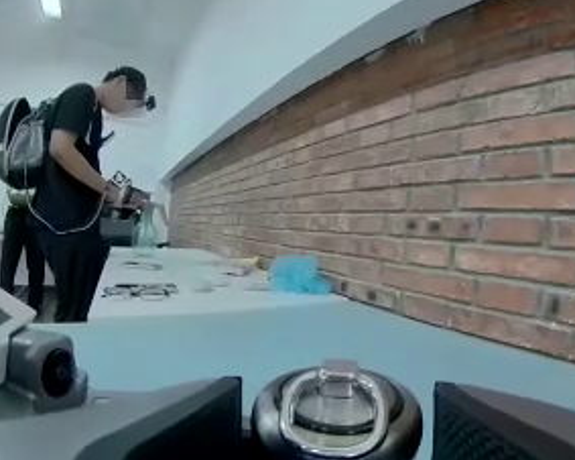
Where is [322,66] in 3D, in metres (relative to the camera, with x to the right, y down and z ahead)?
(0.085, -0.461, 0.807)

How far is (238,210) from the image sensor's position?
1.528 metres

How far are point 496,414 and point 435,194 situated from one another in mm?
575

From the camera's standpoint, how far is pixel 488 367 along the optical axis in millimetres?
345

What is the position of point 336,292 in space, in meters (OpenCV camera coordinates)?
(0.131, 0.170, 0.816)

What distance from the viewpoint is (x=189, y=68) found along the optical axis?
2566mm

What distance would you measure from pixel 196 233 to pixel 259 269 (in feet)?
4.297

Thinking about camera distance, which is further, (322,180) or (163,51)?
(163,51)

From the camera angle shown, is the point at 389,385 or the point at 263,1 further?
the point at 263,1

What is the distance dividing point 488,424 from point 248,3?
1732 mm

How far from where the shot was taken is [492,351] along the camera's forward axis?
15.67 inches

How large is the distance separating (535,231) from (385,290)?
35.1 centimetres

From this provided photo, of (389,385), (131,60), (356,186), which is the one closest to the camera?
(389,385)

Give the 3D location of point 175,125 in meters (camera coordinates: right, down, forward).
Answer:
(-1.054, -0.969, 2.786)

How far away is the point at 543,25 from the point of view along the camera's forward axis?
14.20 inches

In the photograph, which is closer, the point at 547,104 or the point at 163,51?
the point at 547,104

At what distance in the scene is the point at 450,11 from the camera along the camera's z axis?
48.7 centimetres

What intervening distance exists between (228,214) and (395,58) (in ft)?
3.893

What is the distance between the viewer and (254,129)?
141.5cm

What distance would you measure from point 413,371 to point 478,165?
0.378m

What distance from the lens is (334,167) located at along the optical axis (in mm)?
865

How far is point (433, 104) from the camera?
0.573 m

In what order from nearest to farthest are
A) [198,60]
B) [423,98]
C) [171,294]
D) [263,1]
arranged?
[423,98], [171,294], [263,1], [198,60]
